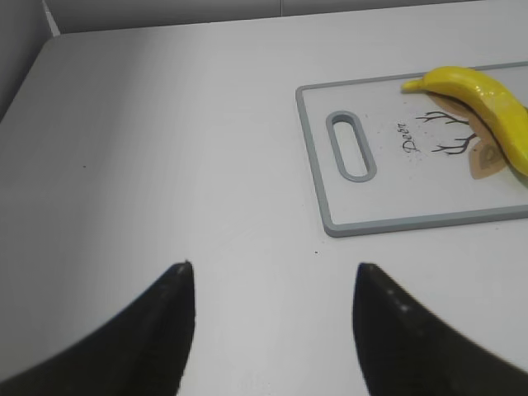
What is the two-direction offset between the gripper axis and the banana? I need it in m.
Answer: right: 0.242 m, up: 0.001 m
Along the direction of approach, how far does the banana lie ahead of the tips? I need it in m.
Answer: roughly 0.341 m
